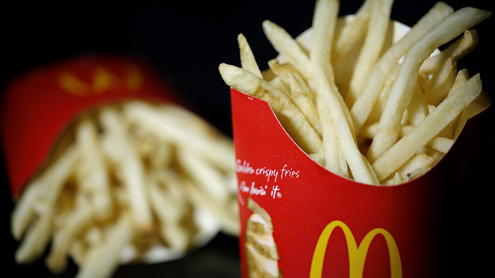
the french fry seen at [412, 73] how wide

0.7cm

what depth is the french fry seen at [412, 73] at
1) 5.7cm
2) 12.2cm
3) 26.2cm

3

